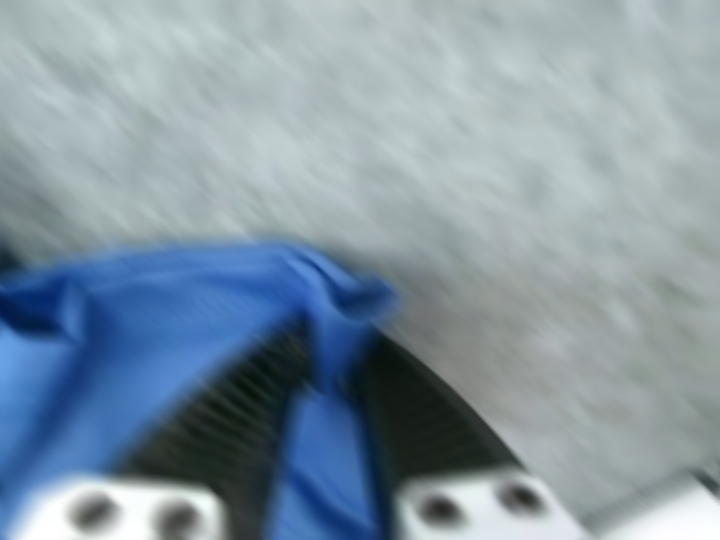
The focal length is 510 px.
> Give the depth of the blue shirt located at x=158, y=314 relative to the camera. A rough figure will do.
5 inches.
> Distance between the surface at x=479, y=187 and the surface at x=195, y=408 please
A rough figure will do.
3 inches.
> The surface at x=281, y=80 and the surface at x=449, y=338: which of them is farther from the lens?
The surface at x=449, y=338.
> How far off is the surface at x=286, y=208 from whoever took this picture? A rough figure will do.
4 inches.
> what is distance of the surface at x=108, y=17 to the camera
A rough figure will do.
4 inches.
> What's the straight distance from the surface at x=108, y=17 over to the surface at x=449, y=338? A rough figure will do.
4 inches.
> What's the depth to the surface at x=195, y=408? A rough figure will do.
4 inches.
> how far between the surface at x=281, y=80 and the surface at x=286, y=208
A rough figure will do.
1 inch.
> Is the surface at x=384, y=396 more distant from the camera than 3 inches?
Yep.
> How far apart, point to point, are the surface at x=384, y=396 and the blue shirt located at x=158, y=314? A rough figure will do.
2 inches.
